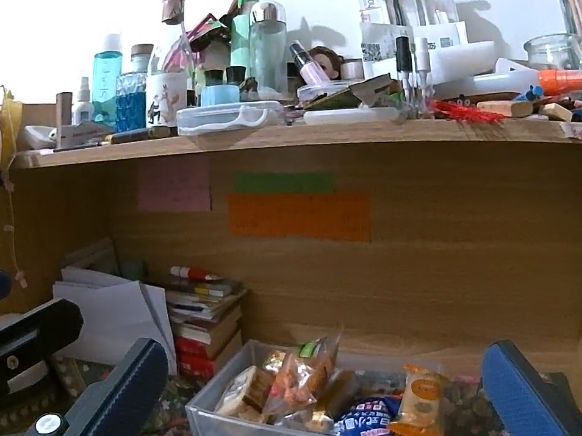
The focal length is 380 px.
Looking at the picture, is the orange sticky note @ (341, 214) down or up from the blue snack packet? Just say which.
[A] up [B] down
A
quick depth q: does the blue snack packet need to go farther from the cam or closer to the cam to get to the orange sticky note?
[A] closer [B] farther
B
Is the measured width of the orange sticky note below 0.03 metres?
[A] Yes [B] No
B
